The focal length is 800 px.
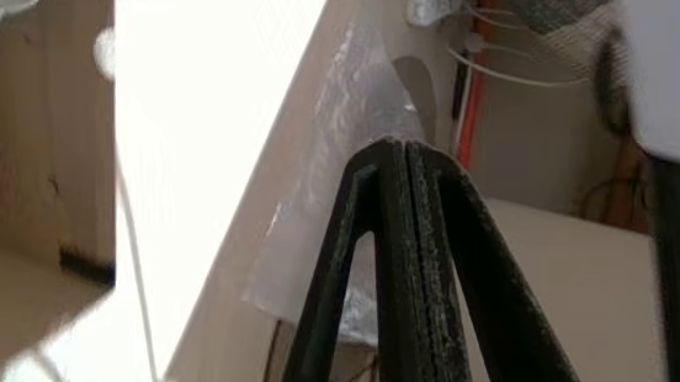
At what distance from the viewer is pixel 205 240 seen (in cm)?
69.3

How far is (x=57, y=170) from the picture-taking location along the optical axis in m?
0.42

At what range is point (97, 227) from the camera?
42.2 centimetres

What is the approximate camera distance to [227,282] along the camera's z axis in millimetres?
755

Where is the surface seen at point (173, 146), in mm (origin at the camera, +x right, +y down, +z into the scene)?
(-128, -34, 603)

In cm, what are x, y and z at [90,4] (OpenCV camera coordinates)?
(-11.6, -8.6, 36.9)

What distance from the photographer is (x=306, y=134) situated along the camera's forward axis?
782mm

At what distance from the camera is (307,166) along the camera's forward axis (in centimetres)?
80.8

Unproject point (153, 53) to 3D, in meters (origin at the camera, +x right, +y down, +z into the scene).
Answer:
(-0.128, -0.093, 0.543)

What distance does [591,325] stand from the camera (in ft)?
2.75

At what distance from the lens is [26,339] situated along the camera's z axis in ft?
1.27

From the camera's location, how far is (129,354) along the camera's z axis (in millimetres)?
667
